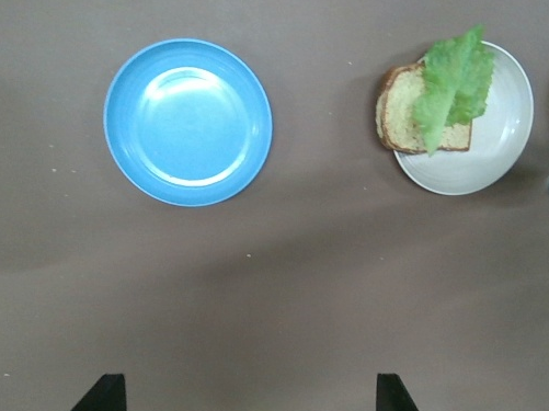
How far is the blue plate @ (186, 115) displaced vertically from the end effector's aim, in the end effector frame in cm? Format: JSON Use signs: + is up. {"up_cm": 16.1}
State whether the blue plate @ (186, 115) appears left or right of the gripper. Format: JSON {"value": "left"}
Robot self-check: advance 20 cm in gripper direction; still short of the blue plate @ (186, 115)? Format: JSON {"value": true}
